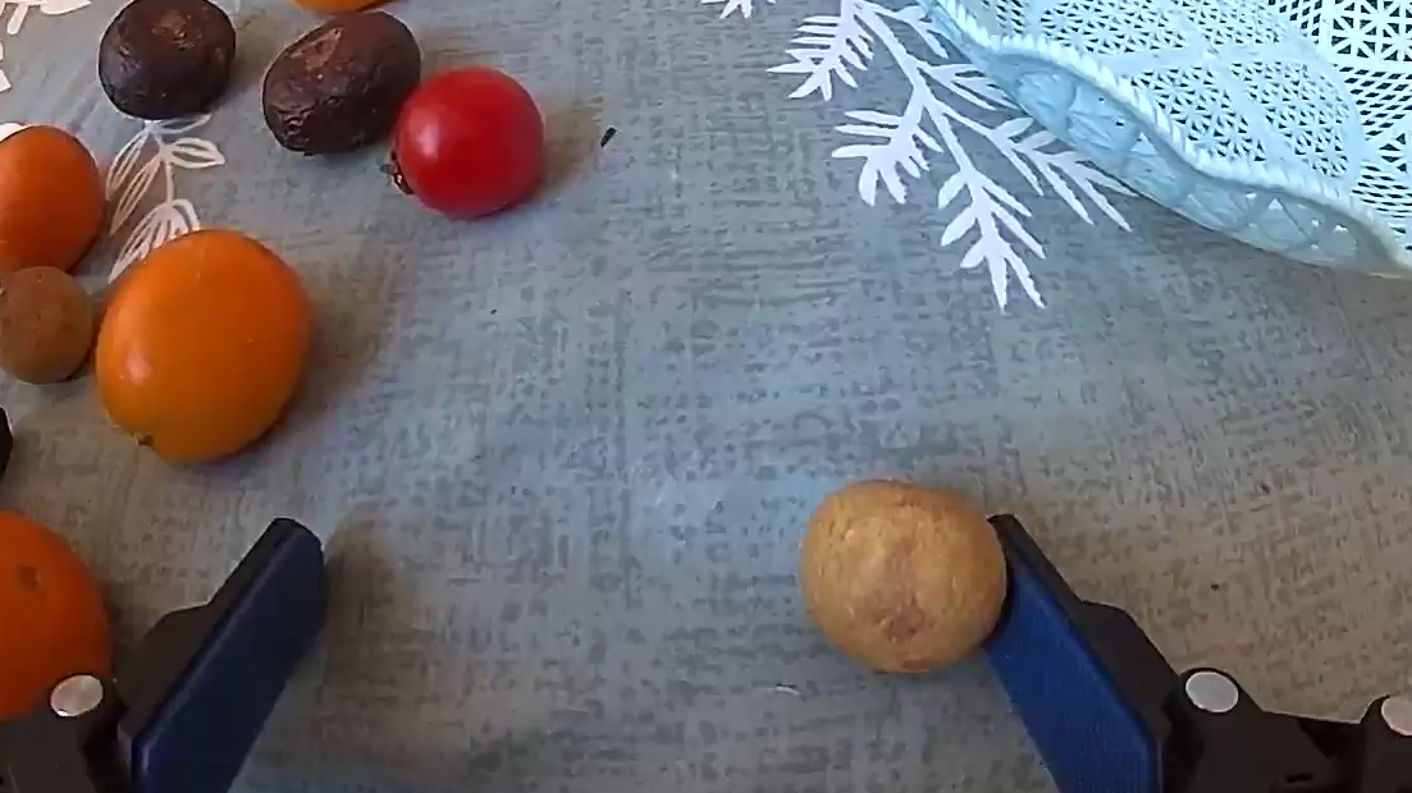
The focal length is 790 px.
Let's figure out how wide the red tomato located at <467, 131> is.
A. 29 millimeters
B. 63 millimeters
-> A
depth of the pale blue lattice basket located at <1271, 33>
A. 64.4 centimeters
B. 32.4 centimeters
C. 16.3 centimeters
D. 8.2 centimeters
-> C
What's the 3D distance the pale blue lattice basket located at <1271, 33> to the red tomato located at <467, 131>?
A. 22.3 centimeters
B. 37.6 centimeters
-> A
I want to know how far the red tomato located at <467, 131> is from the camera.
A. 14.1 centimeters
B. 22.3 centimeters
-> A
